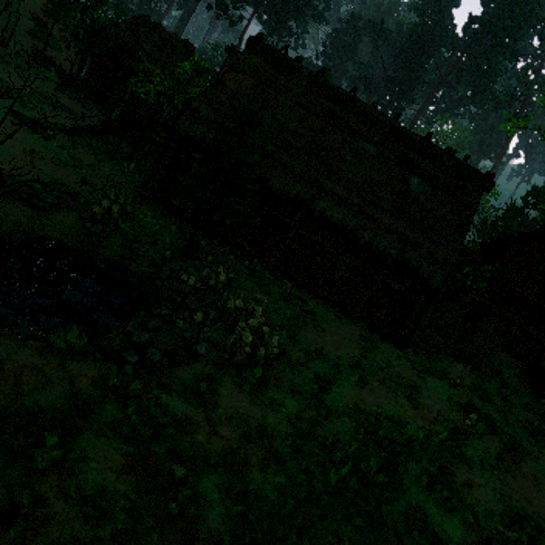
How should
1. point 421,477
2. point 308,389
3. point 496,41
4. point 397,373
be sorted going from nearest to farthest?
point 421,477 < point 308,389 < point 397,373 < point 496,41

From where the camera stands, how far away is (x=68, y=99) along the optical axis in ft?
97.2

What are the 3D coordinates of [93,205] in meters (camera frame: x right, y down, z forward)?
(-6.40, -2.47, 18.81)

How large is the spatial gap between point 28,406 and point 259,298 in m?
8.33

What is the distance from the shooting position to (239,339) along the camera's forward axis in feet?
50.8

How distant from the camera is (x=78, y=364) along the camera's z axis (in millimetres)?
11300

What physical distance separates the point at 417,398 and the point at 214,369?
230 inches

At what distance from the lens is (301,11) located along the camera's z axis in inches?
2721

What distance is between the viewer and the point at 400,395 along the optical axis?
14.2 m

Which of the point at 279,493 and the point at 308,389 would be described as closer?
the point at 279,493

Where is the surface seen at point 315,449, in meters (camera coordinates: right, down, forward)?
(1.05, 4.10, 11.57)

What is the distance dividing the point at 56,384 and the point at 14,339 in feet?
5.16

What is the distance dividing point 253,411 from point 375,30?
73.1 m

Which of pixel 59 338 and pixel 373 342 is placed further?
pixel 373 342

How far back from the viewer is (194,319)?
15.6 metres

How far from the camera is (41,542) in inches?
278

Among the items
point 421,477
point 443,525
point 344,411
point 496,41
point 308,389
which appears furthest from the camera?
point 496,41

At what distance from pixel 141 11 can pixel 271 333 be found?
75.3 metres

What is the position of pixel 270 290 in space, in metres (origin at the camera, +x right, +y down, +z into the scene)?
(0.01, 0.68, 19.00)

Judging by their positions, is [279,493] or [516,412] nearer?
[279,493]

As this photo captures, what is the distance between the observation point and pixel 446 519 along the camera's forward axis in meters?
9.86

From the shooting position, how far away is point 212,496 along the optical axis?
9400mm

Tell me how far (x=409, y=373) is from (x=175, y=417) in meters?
7.94
